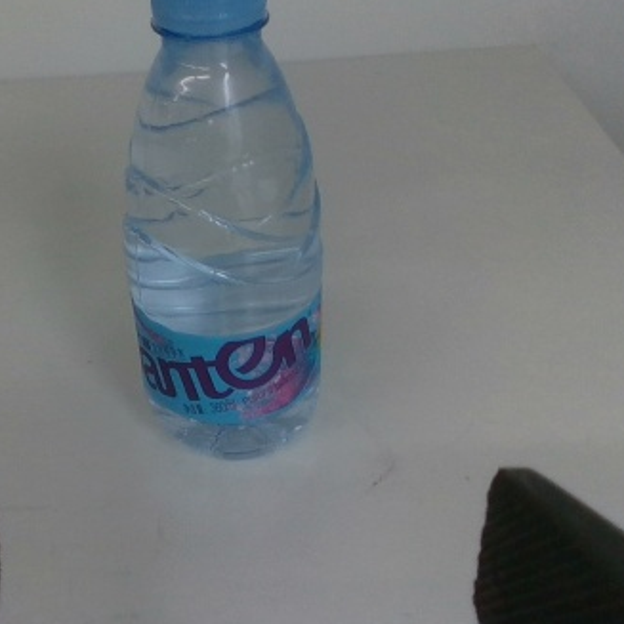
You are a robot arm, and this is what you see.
I need the approach-axis distance from the fingertips to the bottle at 222,241. Answer in centimetres. Leave out the unit. -> 15.0
